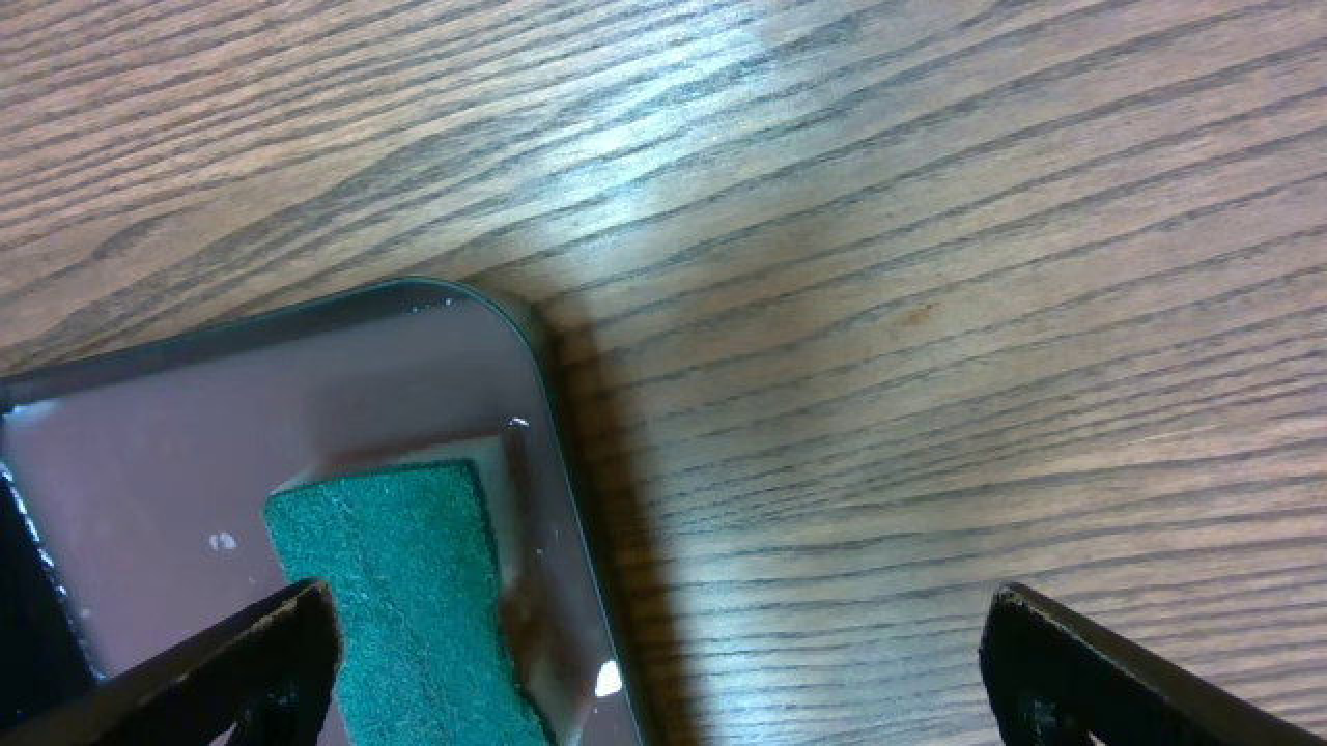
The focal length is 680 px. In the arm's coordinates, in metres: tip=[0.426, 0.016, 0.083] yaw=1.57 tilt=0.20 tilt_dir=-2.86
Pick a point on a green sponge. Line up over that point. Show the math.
Green sponge: pixel (380, 531)
Going straight down, the gripper lands at: (677, 423)
Error right in the image ≈ -0.070 m
Error up in the image ≈ -0.018 m
Image right, in the arm's axes = (cos(yaw), sin(yaw)) = (cos(1.57), sin(1.57)) = (0.001, 1.000)
Image up, in the arm's axes = (-sin(yaw), cos(yaw)) = (-1.000, 0.001)
Move = error right × image right + error up × image up = -0.070 × (0.001, 1.000) + (-0.018) × (-1.000, 0.001) = (0.018, -0.070) m
New position = tip + move = (0.426, 0.016) + (0.018, -0.070) = (0.444, -0.054) m
Length of the move = √(0.018² + (-0.070)²) = 0.072 m
Lined up before the move (within 0.02 m)? 0.072 ≥ 0.02, so no
